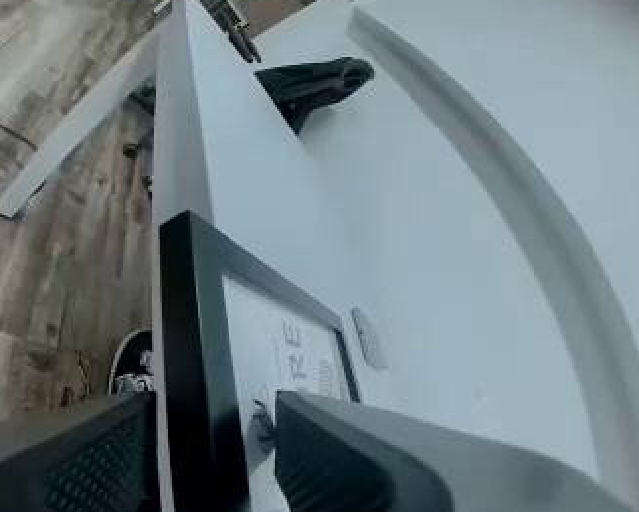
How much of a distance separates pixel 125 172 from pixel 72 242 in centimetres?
50.6

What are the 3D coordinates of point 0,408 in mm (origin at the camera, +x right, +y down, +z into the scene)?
(-682, 371, 377)

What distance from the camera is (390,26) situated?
168.9cm

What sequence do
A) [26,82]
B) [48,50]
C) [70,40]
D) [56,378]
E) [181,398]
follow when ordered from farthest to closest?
[70,40]
[48,50]
[26,82]
[56,378]
[181,398]

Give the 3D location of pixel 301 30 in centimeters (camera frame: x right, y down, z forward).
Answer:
(-2.9, -180.5, 211.8)

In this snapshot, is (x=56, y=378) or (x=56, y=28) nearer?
(x=56, y=378)

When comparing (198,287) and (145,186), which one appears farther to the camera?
(145,186)

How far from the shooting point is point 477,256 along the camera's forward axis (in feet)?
3.853

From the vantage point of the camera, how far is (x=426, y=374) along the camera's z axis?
3.489 ft

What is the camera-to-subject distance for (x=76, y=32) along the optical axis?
106.1 centimetres

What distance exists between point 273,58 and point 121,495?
2672mm

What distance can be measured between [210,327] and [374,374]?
454mm

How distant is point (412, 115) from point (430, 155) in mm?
283

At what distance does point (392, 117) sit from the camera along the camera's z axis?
1.575 metres

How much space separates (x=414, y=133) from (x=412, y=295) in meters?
0.815

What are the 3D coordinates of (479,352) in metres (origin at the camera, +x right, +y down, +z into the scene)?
(0.569, 0.326, 1.039)

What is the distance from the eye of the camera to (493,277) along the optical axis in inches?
44.23

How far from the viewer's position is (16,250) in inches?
21.29

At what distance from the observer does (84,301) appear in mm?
719

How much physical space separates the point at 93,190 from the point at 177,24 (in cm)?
90.9

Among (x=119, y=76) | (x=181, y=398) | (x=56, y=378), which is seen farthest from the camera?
(x=56, y=378)

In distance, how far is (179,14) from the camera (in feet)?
1.016

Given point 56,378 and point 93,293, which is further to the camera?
point 93,293
